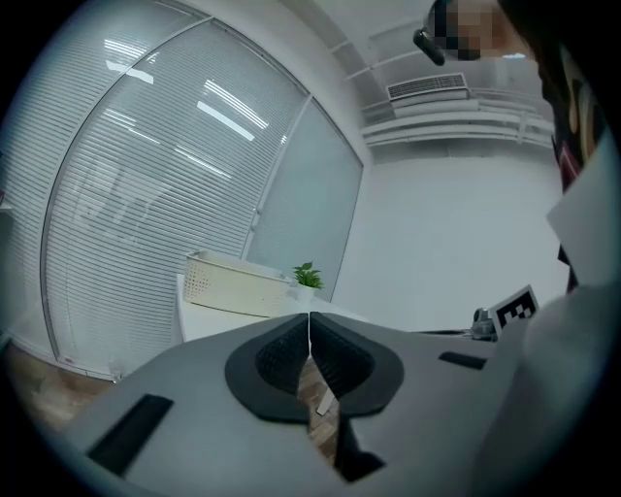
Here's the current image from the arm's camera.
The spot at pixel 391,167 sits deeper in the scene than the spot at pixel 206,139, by 115 cm.
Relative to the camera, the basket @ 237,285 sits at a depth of 41 cm.
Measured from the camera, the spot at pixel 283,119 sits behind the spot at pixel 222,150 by 22 cm.
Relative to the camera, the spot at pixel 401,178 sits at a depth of 159 cm.
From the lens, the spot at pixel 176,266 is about 55 cm away.
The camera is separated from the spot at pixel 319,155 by 114 cm.
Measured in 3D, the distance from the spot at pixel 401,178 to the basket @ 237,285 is 207 cm.
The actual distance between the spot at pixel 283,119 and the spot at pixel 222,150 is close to 53 cm.
